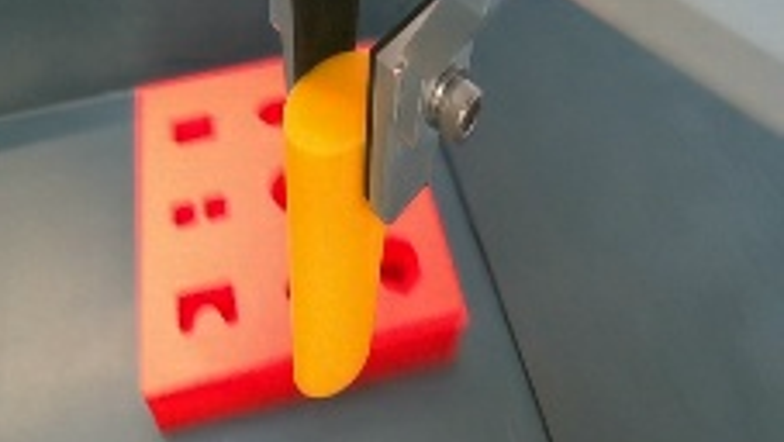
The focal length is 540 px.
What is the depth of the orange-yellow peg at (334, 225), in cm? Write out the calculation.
Real span ≈ 10.3 cm
Edges: (329, 61), (340, 388)
Span in pixels = √((340 − 329)² + (388 − 61)²) = 327 px
Depth = focal length × real span ÷ span in pixels = 540 × 10.3 ÷ 327 = 17.0 cm
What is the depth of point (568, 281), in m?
0.405
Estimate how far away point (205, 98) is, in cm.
47.9
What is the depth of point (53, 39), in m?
0.508
